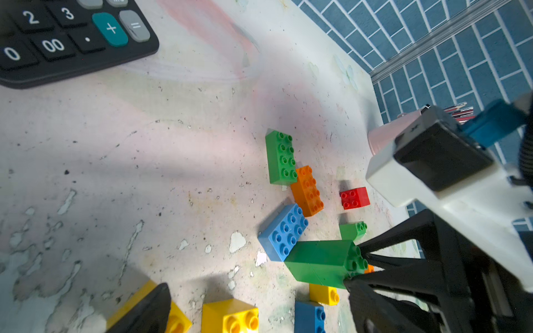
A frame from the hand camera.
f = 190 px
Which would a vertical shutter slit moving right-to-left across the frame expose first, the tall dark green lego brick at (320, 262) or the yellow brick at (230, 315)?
The tall dark green lego brick.
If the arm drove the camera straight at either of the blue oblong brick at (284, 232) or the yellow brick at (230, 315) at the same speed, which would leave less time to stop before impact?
The yellow brick.
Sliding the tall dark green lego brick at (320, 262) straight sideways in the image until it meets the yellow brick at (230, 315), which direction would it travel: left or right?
Left.
